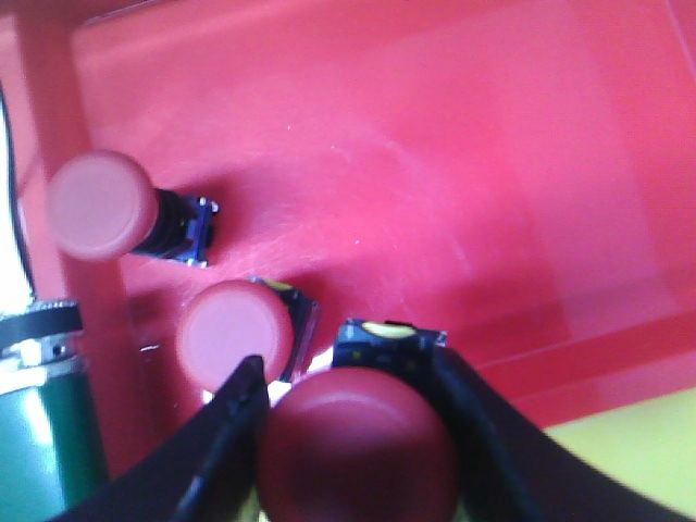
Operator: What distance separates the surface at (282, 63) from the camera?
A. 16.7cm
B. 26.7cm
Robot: B
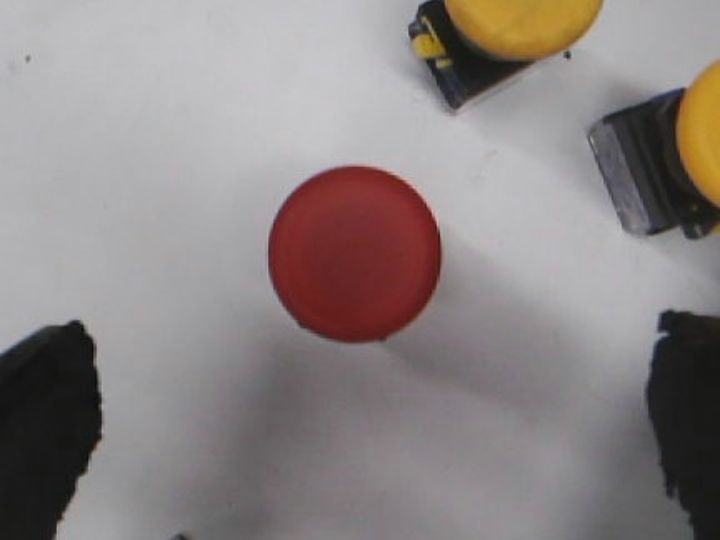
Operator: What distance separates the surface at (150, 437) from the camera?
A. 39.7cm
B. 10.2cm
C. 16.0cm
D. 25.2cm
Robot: D
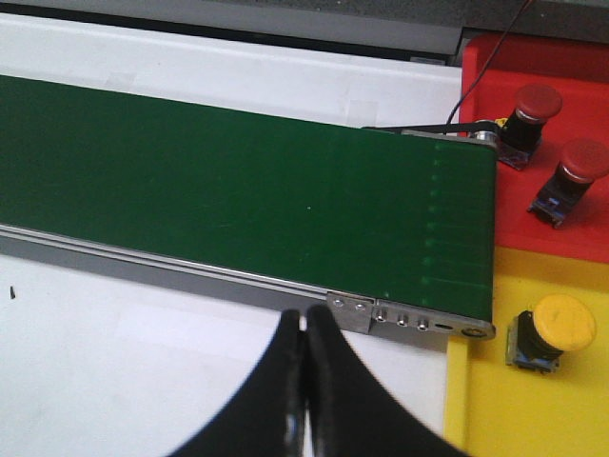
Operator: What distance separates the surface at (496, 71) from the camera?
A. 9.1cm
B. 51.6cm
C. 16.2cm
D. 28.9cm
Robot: B
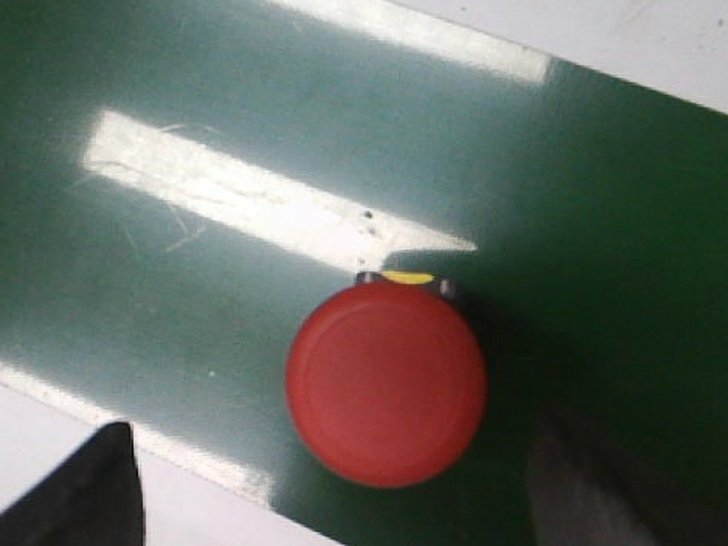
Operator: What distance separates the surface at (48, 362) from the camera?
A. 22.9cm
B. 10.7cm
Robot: A
